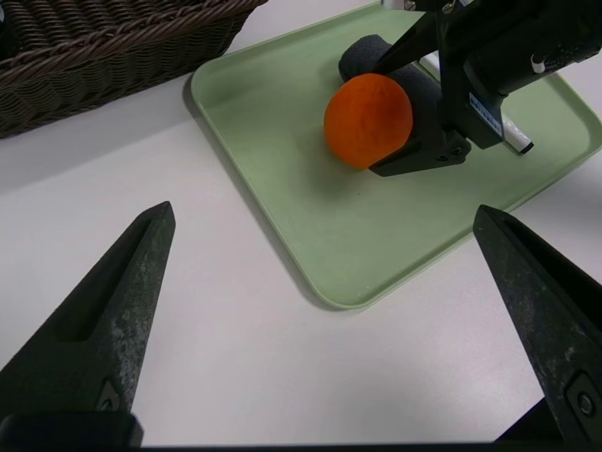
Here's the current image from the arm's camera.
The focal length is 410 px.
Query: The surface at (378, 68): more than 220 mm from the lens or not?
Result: Yes.
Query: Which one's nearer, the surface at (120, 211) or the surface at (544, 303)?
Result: The surface at (544, 303).
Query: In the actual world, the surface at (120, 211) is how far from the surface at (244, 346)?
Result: 150 mm.
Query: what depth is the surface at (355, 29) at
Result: 445 mm.
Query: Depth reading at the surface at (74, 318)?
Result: 78 mm.
